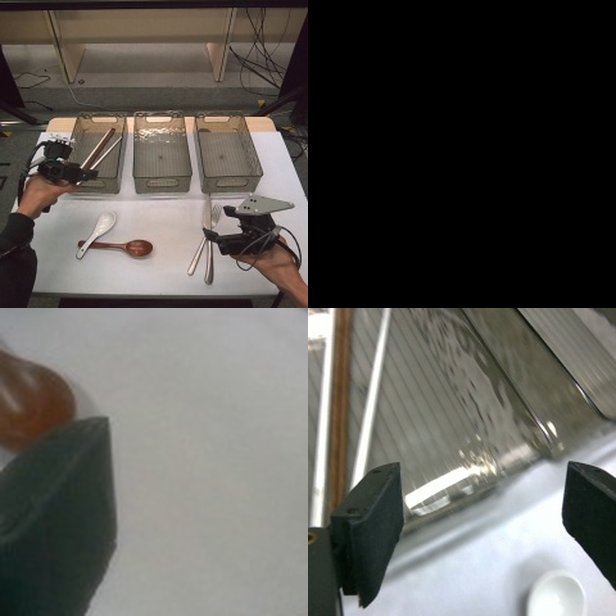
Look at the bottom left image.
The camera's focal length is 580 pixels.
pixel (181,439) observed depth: 0.259 m
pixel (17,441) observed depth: 0.256 m
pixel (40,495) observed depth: 0.077 m
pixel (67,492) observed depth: 0.082 m
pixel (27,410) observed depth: 0.256 m
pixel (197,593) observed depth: 0.220 m
